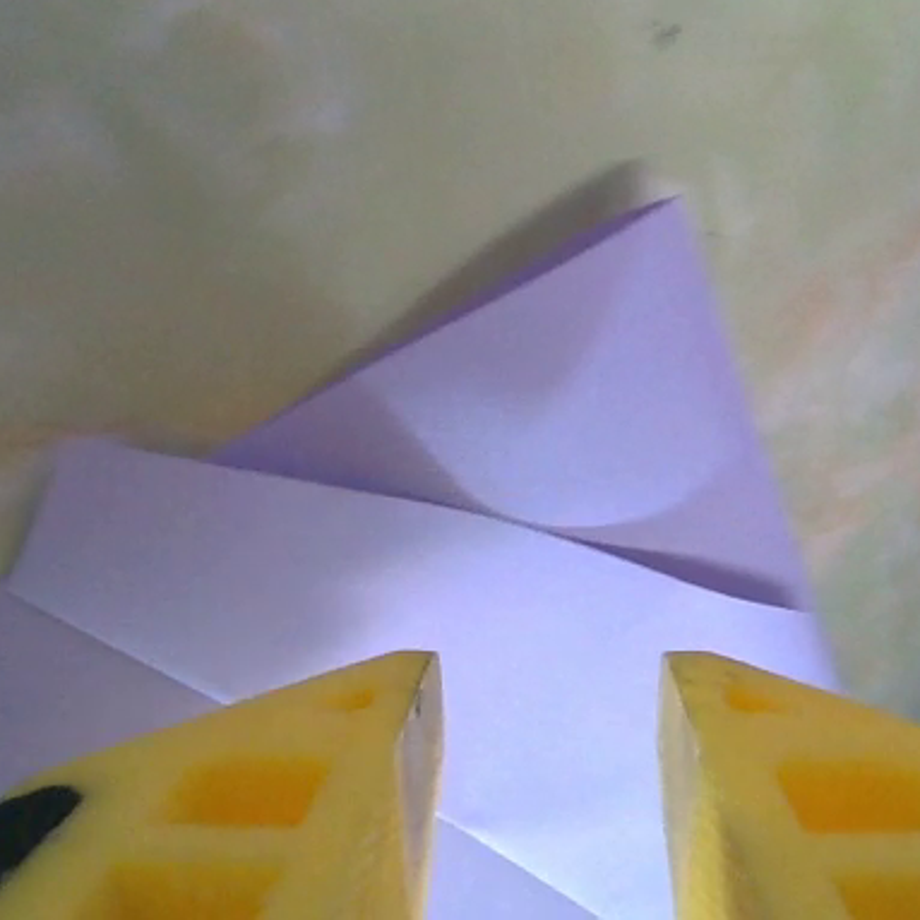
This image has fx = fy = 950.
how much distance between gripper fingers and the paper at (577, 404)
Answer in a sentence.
From the end effector fingertips to the paper at (577, 404) it is 3.4 centimetres.
